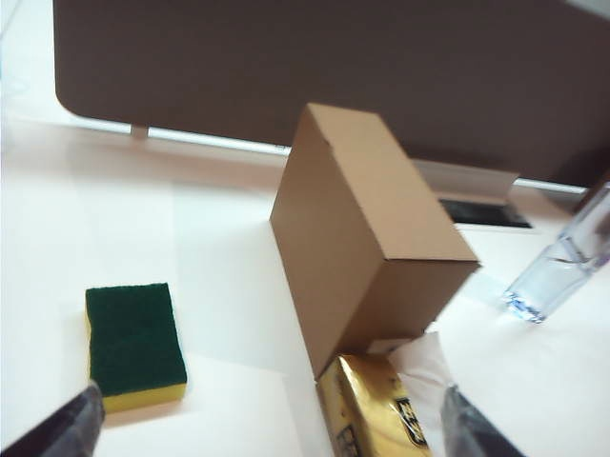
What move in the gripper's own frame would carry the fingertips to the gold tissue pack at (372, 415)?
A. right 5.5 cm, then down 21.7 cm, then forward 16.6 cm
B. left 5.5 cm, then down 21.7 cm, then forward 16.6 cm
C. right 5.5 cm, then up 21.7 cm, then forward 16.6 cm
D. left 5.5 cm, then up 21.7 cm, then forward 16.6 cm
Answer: A. right 5.5 cm, then down 21.7 cm, then forward 16.6 cm
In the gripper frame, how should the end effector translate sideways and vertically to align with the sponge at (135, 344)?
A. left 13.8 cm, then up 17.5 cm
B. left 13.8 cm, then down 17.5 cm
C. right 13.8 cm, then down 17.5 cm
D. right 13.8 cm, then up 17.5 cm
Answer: B. left 13.8 cm, then down 17.5 cm
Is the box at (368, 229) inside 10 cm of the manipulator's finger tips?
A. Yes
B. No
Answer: B. No
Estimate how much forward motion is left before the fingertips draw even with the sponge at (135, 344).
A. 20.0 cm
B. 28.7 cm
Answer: A. 20.0 cm
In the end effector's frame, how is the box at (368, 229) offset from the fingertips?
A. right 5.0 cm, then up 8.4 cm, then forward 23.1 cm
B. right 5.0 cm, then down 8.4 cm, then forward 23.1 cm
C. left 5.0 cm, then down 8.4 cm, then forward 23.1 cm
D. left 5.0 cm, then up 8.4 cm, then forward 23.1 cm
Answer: B. right 5.0 cm, then down 8.4 cm, then forward 23.1 cm
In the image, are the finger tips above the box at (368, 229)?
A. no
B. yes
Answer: A. no
